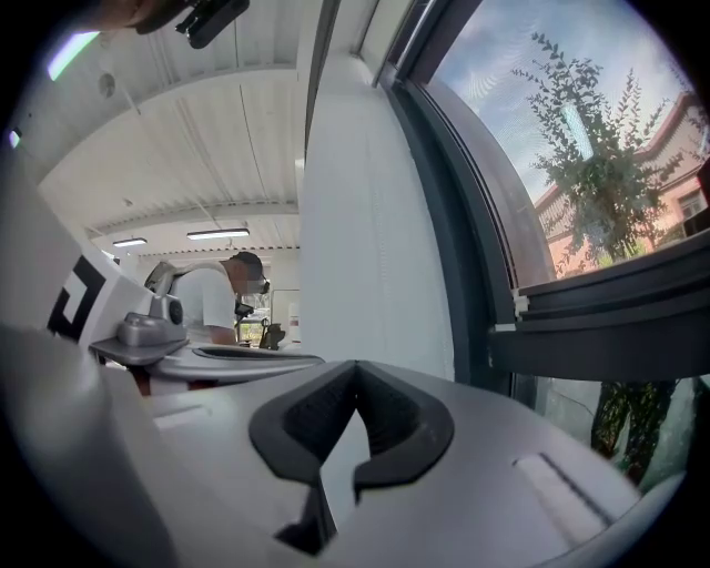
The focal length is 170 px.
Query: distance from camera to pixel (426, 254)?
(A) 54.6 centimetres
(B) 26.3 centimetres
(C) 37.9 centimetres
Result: B
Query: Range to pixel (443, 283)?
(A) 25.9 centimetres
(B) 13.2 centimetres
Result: A
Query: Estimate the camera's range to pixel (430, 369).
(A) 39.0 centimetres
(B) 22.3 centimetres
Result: B
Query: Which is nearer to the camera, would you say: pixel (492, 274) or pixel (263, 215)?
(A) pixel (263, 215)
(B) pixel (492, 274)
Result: B
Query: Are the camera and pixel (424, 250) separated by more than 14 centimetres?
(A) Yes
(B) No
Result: A
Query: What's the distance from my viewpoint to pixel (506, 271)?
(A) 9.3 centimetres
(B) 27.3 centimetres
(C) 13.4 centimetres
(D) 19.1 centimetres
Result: D
